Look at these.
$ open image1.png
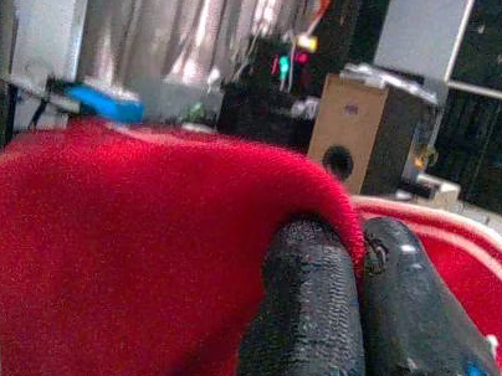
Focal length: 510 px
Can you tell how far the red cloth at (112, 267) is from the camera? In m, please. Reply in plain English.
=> Around 0.112 m.
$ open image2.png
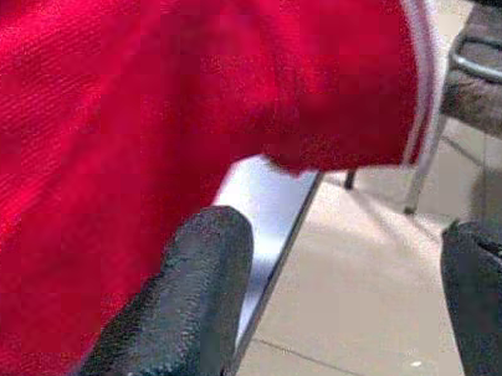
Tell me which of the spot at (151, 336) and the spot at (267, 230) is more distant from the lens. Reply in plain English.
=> That's the spot at (267, 230).
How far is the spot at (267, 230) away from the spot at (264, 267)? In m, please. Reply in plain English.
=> Looks like 0.023 m.
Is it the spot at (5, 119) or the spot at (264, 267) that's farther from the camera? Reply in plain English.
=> The spot at (264, 267) is more distant.
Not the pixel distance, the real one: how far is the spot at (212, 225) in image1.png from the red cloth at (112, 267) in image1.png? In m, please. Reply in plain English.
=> My estimate is 0.029 m.
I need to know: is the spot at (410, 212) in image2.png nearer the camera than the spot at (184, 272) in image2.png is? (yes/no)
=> no
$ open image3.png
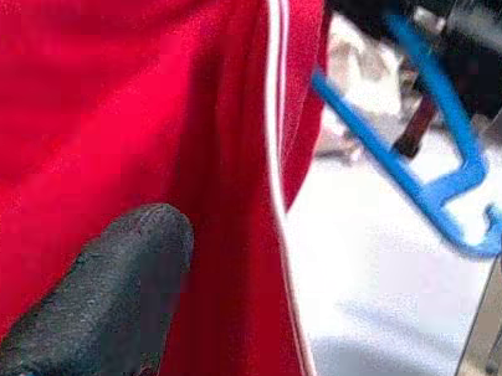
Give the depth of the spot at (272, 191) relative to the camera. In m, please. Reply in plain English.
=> Roughly 0.131 m from the viewpoint.
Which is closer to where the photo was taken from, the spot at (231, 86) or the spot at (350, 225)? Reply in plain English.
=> Looks like the spot at (231, 86).
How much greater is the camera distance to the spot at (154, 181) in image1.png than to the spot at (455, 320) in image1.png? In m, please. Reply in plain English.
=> 0.039 m.
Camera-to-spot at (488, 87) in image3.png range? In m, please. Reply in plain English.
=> Roughly 0.171 m.
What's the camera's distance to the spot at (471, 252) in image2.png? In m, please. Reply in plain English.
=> The spot at (471, 252) in image2.png sits about 0.082 m away.
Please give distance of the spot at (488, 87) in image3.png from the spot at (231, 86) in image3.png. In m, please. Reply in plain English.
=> Approximately 0.095 m.
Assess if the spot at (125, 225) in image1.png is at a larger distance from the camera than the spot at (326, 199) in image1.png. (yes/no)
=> yes
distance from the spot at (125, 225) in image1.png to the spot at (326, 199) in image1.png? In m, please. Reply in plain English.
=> Around 0.047 m.
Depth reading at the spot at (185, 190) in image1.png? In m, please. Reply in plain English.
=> Maybe 0.099 m.
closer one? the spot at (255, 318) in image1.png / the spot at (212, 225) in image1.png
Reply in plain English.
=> The spot at (255, 318) in image1.png is closer to the camera.
